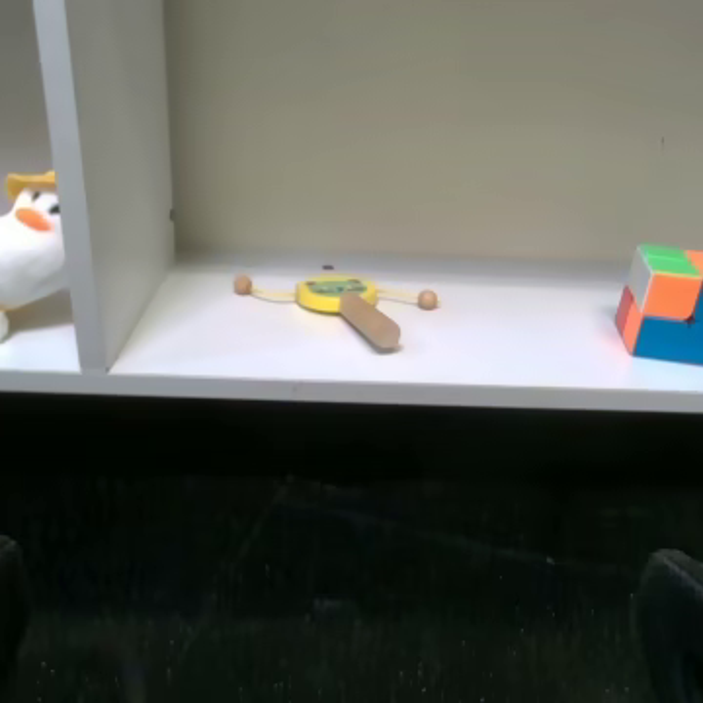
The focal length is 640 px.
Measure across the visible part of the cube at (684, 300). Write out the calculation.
Real size ≈ 6.3 cm
Edges: (676, 359), (691, 251)
Apparent size = √((691 - 676)² + (359 - 251)²) = 109 px
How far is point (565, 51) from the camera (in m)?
0.428
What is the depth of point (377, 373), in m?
0.317
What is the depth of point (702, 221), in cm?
48.9
